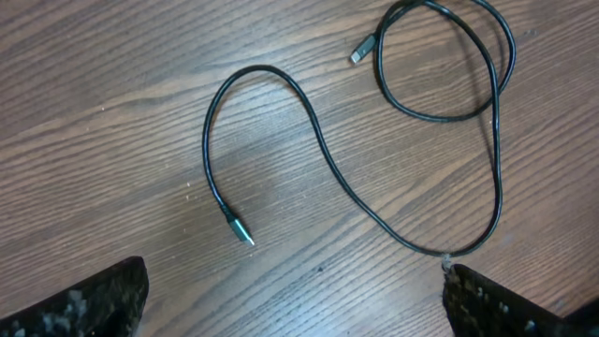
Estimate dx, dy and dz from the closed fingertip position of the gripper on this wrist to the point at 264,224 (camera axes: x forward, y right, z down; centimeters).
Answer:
(16.9, -3.0, 1.4)

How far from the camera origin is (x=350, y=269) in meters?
0.280

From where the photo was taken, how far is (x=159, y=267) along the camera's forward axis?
253mm

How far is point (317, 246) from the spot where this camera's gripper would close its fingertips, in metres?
0.182

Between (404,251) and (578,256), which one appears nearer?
(404,251)

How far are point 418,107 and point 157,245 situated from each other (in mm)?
260

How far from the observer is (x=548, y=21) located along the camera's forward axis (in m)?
0.298

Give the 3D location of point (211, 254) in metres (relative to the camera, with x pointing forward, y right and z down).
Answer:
(0.259, -0.076, 0.073)

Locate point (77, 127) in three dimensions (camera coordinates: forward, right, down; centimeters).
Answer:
(23.7, -17.6, -3.2)

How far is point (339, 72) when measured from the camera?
26.7 cm

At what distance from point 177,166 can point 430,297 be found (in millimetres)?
264

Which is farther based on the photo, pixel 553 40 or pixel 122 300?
pixel 553 40

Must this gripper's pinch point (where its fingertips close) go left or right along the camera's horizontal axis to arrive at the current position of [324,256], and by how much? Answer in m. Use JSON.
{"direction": "right", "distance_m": 0.022}

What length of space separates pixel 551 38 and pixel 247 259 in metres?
0.364

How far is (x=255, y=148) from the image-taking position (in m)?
0.260

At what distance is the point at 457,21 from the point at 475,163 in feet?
0.439

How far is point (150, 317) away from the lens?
0.833 feet

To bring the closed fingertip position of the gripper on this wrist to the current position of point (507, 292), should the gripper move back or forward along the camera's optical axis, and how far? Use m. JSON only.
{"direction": "back", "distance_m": 0.022}

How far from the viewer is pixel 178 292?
0.256m

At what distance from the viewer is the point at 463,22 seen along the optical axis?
0.911ft

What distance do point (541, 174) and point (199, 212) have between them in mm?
335

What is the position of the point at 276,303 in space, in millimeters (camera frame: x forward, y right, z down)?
(270, -21, 120)

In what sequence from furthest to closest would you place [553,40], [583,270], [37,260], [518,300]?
1. [583,270]
2. [553,40]
3. [37,260]
4. [518,300]

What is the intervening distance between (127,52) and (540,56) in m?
0.381

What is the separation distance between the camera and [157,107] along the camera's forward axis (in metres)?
0.245

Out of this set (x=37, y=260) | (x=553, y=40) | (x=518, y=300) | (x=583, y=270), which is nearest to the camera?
(x=518, y=300)

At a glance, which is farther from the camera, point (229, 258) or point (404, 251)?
point (404, 251)
